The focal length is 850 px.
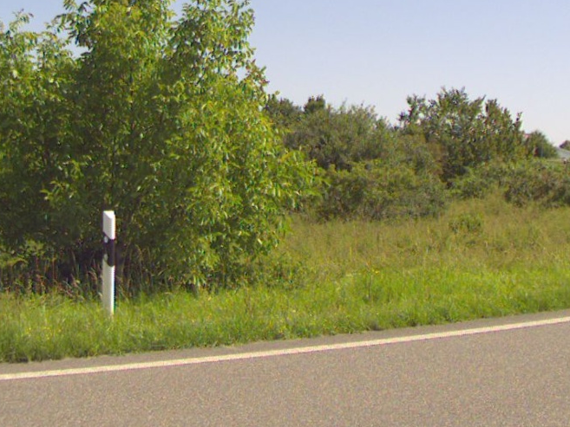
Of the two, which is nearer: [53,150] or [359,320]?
[359,320]

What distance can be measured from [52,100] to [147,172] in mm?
1826

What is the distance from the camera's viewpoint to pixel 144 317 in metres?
8.76

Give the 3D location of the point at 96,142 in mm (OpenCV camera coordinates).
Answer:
(-2660, -963, 11762)

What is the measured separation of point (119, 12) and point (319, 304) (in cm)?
450

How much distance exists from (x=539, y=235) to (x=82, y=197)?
9.99 m

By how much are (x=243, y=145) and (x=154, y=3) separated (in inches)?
92.4

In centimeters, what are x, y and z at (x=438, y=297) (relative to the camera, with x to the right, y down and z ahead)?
(163, 87, 971)

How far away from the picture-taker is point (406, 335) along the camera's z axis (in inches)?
326

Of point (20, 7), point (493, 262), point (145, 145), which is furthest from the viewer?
point (493, 262)

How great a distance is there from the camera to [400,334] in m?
8.27

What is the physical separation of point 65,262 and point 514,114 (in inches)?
1920

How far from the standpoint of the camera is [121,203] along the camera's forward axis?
467 inches

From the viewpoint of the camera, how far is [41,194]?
1235 cm

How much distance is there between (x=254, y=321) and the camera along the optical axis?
8.18 meters

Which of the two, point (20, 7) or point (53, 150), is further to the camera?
point (53, 150)

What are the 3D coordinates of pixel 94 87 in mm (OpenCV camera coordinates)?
(-2813, -1790, 12228)

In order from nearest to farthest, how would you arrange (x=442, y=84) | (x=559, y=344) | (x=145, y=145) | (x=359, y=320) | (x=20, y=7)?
(x=559, y=344) → (x=359, y=320) → (x=20, y=7) → (x=145, y=145) → (x=442, y=84)

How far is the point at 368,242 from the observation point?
48.4ft

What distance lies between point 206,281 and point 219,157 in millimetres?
1707

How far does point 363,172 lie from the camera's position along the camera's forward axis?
1094 inches

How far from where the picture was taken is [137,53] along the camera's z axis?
11.5 metres
